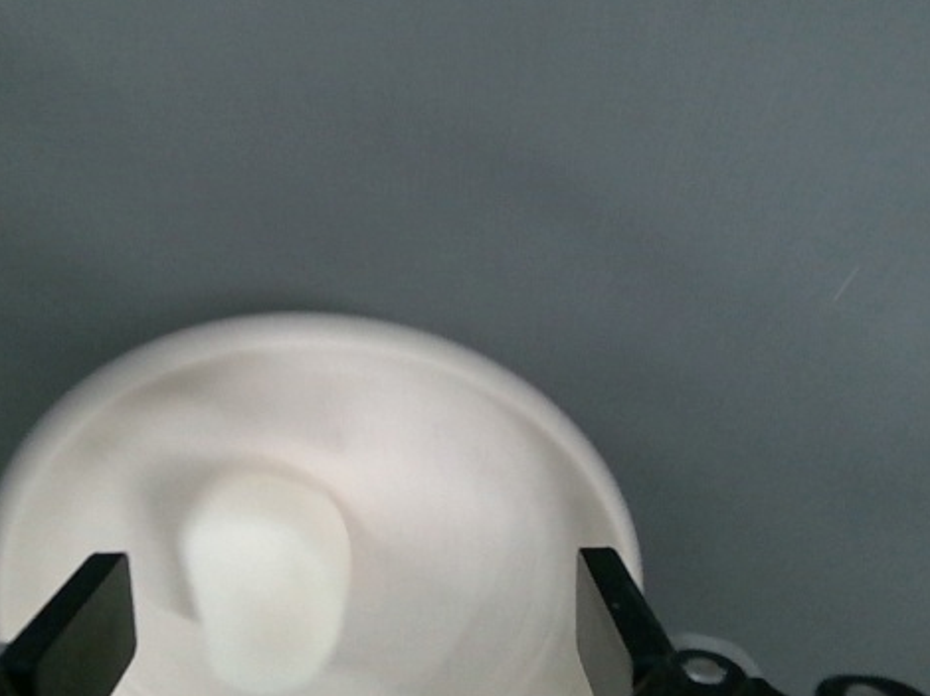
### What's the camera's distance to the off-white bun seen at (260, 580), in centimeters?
25.0 cm

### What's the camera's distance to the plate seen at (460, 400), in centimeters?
23.1 cm

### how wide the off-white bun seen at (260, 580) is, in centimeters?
5.3 cm

